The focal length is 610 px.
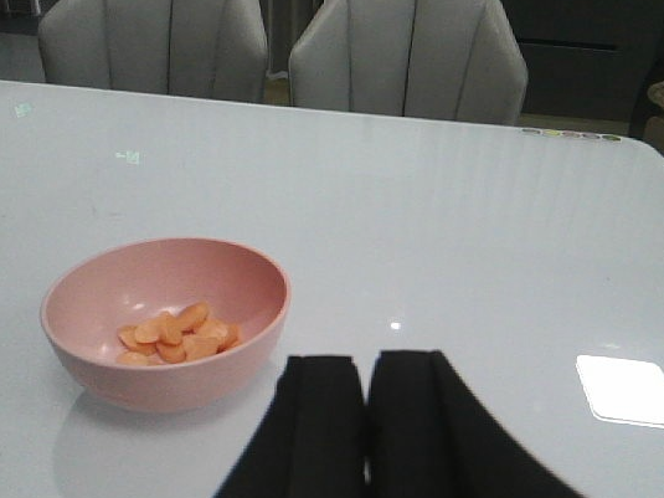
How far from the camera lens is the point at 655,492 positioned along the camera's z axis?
0.319 m

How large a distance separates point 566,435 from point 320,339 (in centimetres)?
16.5

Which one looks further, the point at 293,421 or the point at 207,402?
the point at 207,402

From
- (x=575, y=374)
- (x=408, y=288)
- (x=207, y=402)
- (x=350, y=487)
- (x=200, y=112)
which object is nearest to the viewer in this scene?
(x=350, y=487)

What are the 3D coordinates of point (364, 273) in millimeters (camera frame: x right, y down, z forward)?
(27, 20, 500)

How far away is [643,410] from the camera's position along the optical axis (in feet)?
1.223

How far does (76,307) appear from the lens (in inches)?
15.13

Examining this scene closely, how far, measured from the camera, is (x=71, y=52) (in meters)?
1.283

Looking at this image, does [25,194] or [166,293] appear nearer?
[166,293]

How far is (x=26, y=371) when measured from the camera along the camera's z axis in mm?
385

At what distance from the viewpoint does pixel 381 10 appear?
1.286 meters

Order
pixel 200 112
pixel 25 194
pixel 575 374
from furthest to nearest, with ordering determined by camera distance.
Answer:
pixel 200 112, pixel 25 194, pixel 575 374

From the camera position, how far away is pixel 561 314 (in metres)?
0.459

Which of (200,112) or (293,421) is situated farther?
(200,112)

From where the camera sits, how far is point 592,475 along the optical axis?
1.076 ft

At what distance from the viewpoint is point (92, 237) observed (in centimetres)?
53.8

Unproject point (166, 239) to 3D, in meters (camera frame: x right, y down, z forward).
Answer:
(-0.113, -0.007, 0.425)

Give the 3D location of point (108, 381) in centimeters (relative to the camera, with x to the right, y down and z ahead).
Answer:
(-11.2, 6.6, 31.4)

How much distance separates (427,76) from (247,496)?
1.309m

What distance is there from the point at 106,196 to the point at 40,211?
0.061 meters

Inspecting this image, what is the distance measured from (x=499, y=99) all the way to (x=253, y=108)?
1.834 feet

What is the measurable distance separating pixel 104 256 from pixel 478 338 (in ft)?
0.848

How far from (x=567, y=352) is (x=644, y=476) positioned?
0.105 metres
